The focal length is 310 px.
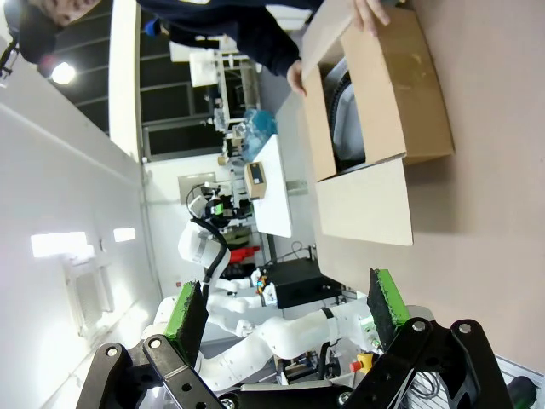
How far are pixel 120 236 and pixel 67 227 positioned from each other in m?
1.403

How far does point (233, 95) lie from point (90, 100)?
249.0 cm

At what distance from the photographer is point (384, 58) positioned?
38.2 centimetres

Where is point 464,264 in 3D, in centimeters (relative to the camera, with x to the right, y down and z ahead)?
(30.2, 8.5, 42.1)

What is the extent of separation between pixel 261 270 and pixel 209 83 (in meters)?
3.223

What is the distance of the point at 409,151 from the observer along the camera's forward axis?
385 mm

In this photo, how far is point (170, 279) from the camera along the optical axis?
5130mm

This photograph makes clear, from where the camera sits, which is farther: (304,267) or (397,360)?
(304,267)

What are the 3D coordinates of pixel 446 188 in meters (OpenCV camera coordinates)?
(0.278, -0.035, 0.444)

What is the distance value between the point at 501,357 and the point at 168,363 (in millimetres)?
481

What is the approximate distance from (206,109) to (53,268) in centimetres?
411.7

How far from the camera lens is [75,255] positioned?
244.3cm

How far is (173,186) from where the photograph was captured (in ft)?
17.207

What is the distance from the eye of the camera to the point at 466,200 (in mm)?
404

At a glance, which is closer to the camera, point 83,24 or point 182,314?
point 182,314

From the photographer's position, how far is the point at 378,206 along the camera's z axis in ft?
1.543

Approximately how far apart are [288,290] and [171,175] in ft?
11.505

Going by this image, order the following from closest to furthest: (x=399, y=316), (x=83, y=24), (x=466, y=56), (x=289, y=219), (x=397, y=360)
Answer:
1. (x=397, y=360)
2. (x=399, y=316)
3. (x=466, y=56)
4. (x=289, y=219)
5. (x=83, y=24)

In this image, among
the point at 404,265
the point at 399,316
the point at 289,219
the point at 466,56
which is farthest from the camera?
the point at 289,219

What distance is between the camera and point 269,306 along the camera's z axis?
105.86 inches

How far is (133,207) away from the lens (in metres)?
4.581

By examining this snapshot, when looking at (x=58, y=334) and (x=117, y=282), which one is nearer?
(x=58, y=334)

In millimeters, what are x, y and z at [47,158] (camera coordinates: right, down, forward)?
(-1989, -464, 2200)
